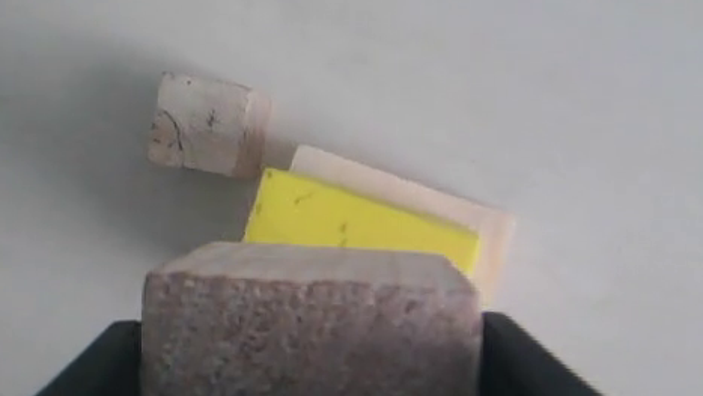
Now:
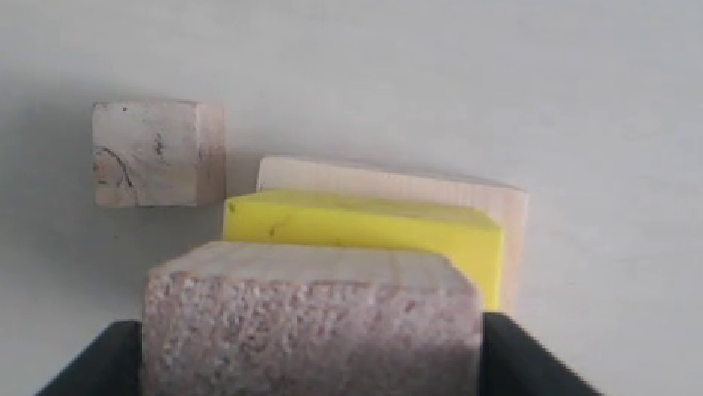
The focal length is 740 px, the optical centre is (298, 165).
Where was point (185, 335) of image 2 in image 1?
moved
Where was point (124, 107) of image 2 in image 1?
[188, 80]
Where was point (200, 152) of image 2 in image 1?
[245, 132]
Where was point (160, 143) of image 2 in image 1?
[212, 117]
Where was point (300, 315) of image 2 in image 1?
moved
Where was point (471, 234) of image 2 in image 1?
[455, 235]
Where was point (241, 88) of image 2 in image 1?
[291, 83]
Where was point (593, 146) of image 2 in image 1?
[590, 194]
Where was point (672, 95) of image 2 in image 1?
[668, 162]
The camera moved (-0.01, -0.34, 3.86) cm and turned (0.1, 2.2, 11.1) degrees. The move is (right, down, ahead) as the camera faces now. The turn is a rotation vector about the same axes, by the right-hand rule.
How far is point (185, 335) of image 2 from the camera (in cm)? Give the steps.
Same point in image 1: it moved, so can't triangulate
Depth ≈ 11.1 cm
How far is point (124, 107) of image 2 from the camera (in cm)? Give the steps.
Same point in image 1: (188, 80)
Lens distortion: small
Without the rotation = (188, 80) rotated by (-0.1, -2.2, -11.1) degrees = (145, 106)
Disparity in x = 145 - 124 = 21 px
Pixels from centre = 145 - 298 = -153 px
Depth = (focal length × move right - pixels from centre × move ahead) / disparity = (740 × (-0.01) - (-153) × 3.86) / 21 = (-7.4 - (-590.58)) / 21 = 583.18 / 21 = 27.8 cm
